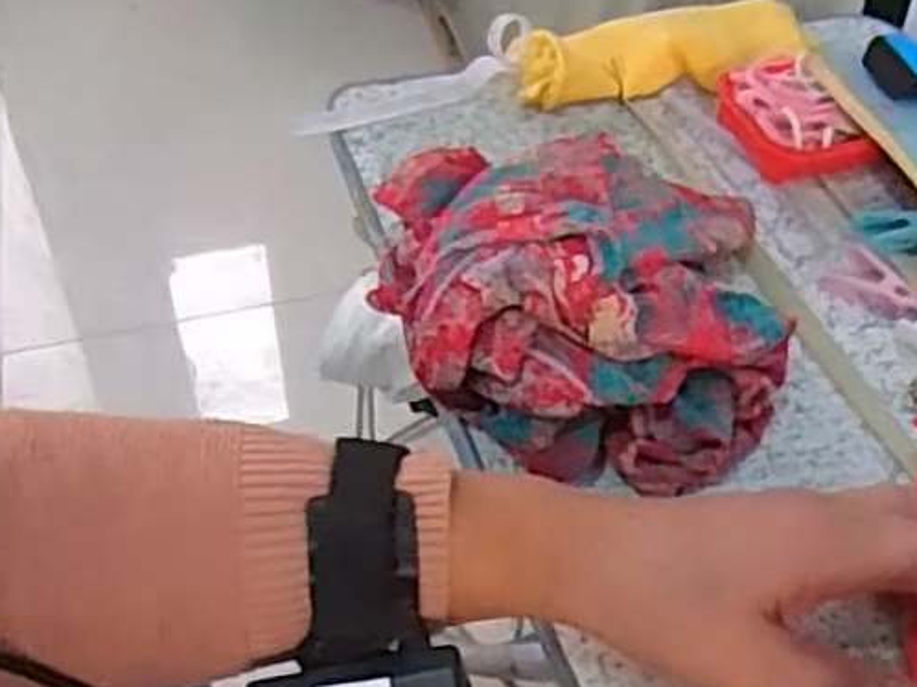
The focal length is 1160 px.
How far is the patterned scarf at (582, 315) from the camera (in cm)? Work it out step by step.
Endpoints: (374, 307), (774, 307)
True span ≈ 18.1 cm
Apparent span = 774 − 374 = 400 px
Depth = focal length × true span / apparent span = 1160 × 18.1 / 400 = 52.5 cm
